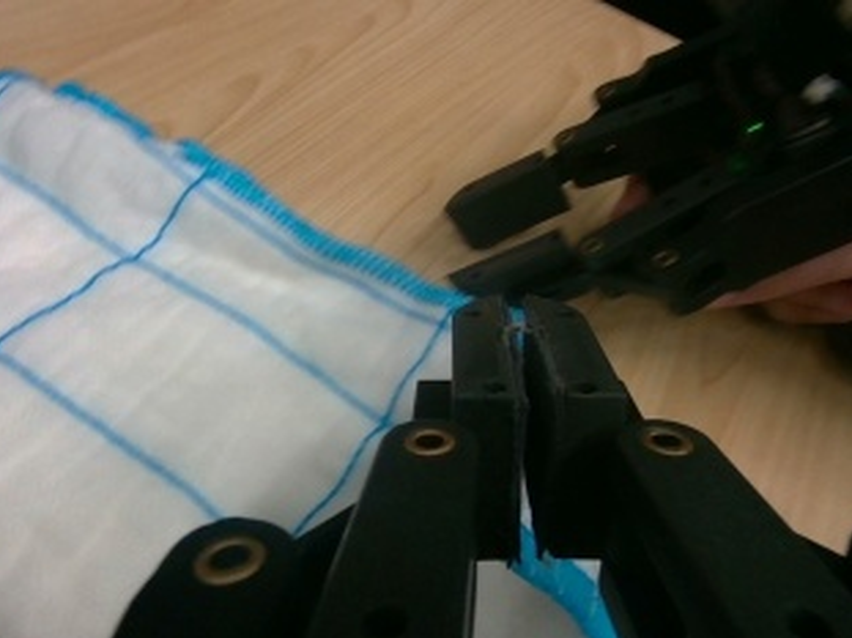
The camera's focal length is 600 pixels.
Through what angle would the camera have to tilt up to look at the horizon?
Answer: 52 degrees
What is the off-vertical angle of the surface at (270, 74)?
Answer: 90 degrees
